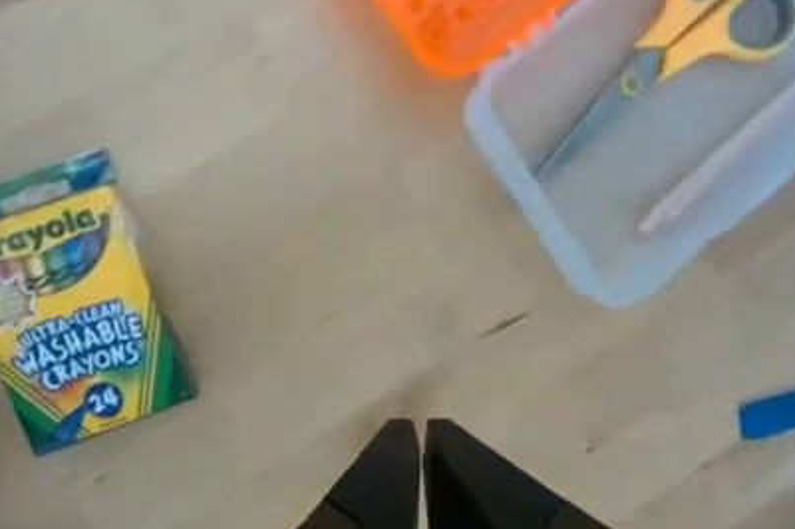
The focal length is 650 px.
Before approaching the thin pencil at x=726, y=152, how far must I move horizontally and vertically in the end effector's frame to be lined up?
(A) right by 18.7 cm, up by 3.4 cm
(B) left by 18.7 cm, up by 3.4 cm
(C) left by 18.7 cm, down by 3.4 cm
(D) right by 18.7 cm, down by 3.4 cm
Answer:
(A)
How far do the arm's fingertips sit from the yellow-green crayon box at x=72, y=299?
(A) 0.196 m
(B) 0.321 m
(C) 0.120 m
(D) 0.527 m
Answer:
(A)
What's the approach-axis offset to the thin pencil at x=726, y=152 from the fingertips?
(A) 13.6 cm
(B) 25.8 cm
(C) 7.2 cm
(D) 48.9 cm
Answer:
(B)
